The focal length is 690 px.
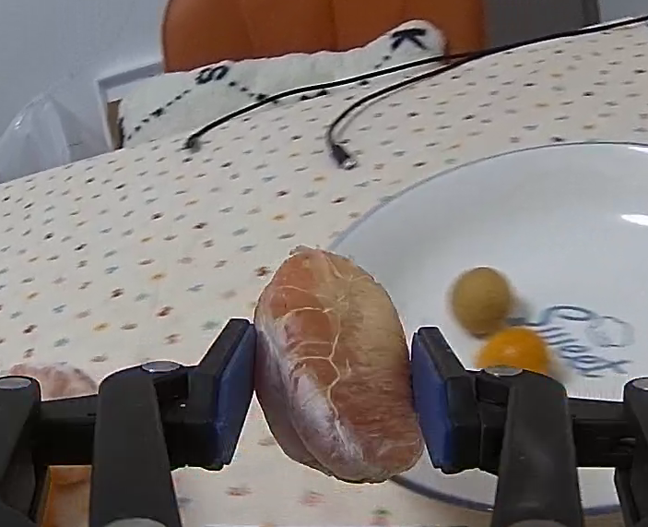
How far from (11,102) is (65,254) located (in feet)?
5.05

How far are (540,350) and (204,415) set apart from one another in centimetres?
15.8

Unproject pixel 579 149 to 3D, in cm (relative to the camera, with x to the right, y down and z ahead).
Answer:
(12.0, -5.1, 30.5)

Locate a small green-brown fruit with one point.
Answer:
[482,299]

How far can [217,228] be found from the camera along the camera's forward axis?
1.365 feet

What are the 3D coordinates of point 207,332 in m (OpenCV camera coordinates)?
(-0.056, 0.034, 0.330)

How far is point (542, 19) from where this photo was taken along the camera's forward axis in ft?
5.56

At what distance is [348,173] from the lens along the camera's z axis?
43.1 centimetres

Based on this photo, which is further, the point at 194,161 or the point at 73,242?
the point at 194,161

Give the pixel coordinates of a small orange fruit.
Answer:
(512, 352)

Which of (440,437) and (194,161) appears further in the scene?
(194,161)

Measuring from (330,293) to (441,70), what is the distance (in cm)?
45.7

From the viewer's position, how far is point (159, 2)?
64.39 inches

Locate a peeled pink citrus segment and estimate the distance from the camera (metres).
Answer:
(337, 366), 0.121 metres

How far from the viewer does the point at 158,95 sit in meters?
0.92

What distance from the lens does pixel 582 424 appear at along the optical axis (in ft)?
0.30

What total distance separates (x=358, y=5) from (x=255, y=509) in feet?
2.62

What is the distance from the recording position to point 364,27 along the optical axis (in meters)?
0.90

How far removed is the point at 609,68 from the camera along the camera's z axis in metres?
0.47
